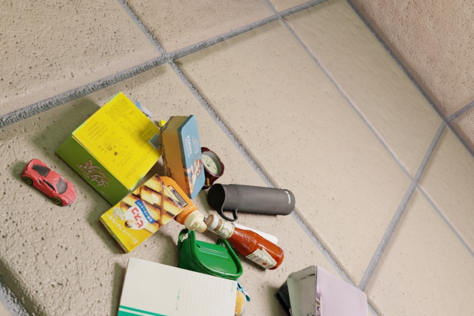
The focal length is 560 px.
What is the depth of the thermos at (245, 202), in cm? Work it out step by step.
Edge pixels: (206, 201), (295, 204)
Physical span parallel to the image plane ≈ 21.1 cm
Apparent span = √((295 - 206)² + (204 - 201)²) = 89 px
Distance from the camera = focal length · physical span / apparent span = 560 · 21.1 / 89 = 132.8 cm
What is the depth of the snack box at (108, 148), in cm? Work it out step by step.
Edge pixels: (145, 113), (84, 179)
Physical span parallel to the image plane ≈ 18.3 cm
Apparent span = √((145 - 84)² + (179 - 113)²) = 90 px
Distance from the camera = focal length · physical span / apparent span = 560 · 18.3 / 90 = 113.9 cm
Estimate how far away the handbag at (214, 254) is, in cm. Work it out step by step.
Edge pixels: (177, 246), (241, 262)
Physical span parallel to the image plane ≈ 13.4 cm
Apparent span = √((241 - 177)² + (262 - 246)²) = 66 px
Distance from the camera = focal length · physical span / apparent span = 560 · 13.4 / 66 = 113.7 cm
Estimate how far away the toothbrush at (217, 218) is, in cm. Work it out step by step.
Edge pixels: (205, 221), (276, 237)
Physical span parallel to the image plane ≈ 16.5 cm
Apparent span = √((276 - 205)² + (237 - 221)²) = 73 px
Distance from the camera = focal length · physical span / apparent span = 560 · 16.5 / 73 = 126.6 cm
